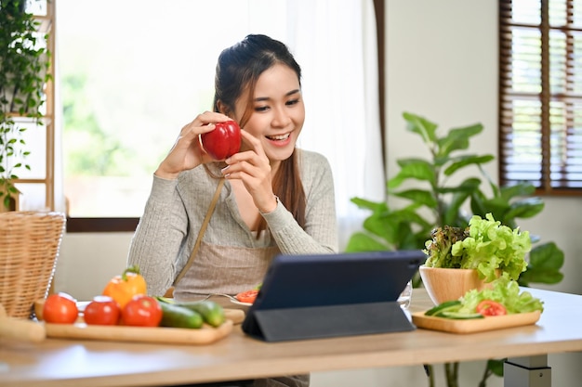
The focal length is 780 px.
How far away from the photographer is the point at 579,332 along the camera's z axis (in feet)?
4.66

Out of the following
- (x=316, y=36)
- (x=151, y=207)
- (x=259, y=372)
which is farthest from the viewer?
(x=316, y=36)

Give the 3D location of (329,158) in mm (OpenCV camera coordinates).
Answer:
(201, -184, 4062)

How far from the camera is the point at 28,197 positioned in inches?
140

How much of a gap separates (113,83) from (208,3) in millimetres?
2582

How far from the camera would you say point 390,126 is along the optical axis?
429 centimetres

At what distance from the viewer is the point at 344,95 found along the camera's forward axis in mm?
4113

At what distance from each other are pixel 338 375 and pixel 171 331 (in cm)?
299

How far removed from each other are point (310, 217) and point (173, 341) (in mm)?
1100

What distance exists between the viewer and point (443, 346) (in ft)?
4.14

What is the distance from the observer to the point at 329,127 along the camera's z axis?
4.05 metres

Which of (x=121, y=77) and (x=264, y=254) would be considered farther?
(x=121, y=77)

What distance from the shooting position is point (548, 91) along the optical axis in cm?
456

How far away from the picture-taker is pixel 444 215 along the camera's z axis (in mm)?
3988

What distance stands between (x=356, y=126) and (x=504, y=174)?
974mm

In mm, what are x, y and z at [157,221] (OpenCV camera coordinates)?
(-362, 76, 2111)

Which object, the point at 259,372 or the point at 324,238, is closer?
the point at 259,372

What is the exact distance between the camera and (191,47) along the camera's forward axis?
4477 mm

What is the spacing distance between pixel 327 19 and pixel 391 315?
2.89 m

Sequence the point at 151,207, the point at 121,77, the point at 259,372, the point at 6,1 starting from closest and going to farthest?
the point at 259,372
the point at 151,207
the point at 6,1
the point at 121,77

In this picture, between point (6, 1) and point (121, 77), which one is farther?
point (121, 77)

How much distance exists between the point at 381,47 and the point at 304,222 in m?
2.21

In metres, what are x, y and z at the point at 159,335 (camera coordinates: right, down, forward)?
(-0.21, 0.23, 1.24)
